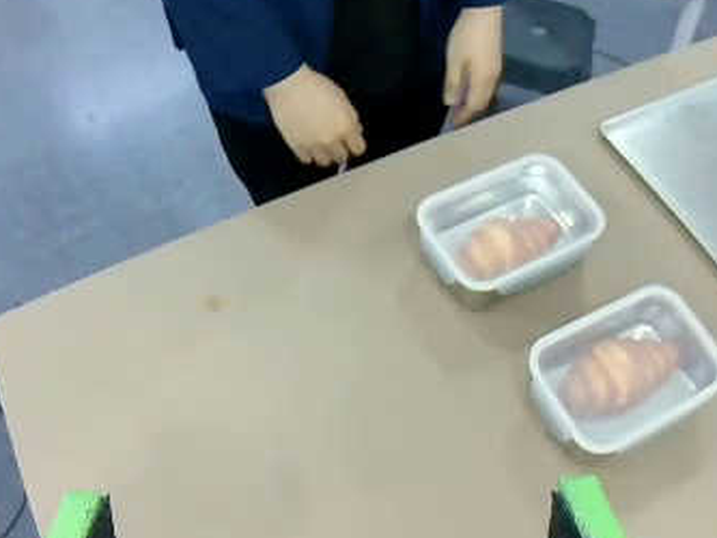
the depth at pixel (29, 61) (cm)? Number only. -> 240.7
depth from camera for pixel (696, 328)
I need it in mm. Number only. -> 753
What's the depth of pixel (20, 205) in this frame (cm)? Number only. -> 205.9
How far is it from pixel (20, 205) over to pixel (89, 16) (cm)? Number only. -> 84.8
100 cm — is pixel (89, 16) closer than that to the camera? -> Nope.
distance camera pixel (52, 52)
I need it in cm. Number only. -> 242.2
